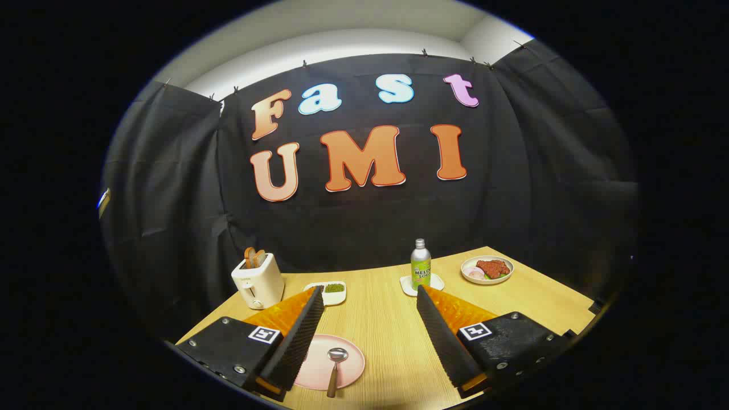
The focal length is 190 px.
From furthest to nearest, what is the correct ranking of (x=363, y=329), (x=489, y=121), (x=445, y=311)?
(x=489, y=121), (x=363, y=329), (x=445, y=311)

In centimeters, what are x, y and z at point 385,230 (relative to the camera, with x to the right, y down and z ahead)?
(7.6, 9.3, 83.7)

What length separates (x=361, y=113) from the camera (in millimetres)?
734

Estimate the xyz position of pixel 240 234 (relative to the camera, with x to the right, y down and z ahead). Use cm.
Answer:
(-74.2, 14.5, 88.5)

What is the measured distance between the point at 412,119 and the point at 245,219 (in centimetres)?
103.2

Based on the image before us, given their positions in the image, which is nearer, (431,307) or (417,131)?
(431,307)

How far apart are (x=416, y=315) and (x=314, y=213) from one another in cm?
65.3

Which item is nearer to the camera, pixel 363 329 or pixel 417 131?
pixel 363 329

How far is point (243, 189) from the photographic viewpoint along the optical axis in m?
0.846

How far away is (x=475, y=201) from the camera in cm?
78.2

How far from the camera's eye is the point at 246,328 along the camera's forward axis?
0.060m

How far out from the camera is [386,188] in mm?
801

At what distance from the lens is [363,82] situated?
0.697 m

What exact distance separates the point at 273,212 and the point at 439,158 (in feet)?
2.791

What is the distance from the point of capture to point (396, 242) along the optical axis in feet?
2.767

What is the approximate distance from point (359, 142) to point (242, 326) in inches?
32.28

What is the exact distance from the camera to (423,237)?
0.831 m

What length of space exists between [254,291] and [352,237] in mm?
515

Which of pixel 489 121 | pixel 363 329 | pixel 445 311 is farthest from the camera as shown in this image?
pixel 489 121

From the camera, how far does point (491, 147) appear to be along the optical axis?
2.364 ft

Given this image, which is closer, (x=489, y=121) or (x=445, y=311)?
(x=445, y=311)

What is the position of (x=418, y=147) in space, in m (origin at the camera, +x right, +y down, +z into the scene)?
(0.217, -0.331, 0.754)

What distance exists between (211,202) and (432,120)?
1272 millimetres
